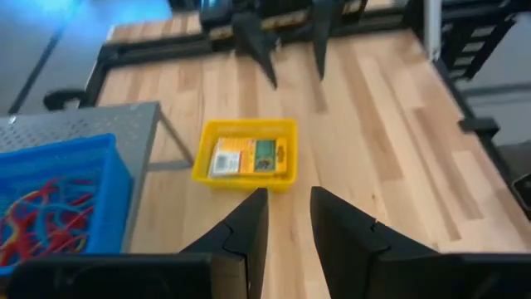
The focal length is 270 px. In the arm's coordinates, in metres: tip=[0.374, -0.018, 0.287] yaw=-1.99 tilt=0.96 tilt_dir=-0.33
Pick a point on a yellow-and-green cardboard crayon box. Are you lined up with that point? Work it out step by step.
Yellow-and-green cardboard crayon box: pixel (243, 156)
Where the gripper would land if lowered straight down: (305, 294)
Error right in the image ≈ -0.083 m
Error up in the image ≈ 0.195 m
Image right, in the arm's axes = (cos(yaw), sin(yaw)) = (cos(-1.99), sin(-1.99)) = (-0.407, -0.913)
Image up, in the arm's axes = (-sin(yaw), cos(yaw)) = (0.913, -0.407)
Move = error right · image right + error up · image up = -0.083 · (-0.407, -0.913) + 0.195 · (0.913, -0.407) = (0.212, -0.004) m
New position = tip + move = (0.374, -0.018) + (0.212, -0.004) = (0.586, -0.022) m
Distance to move = √(0.212² + (-0.004)²) = 0.212 m
Lined up (within 0.02 m)? 0.212 ≥ 0.02, so no
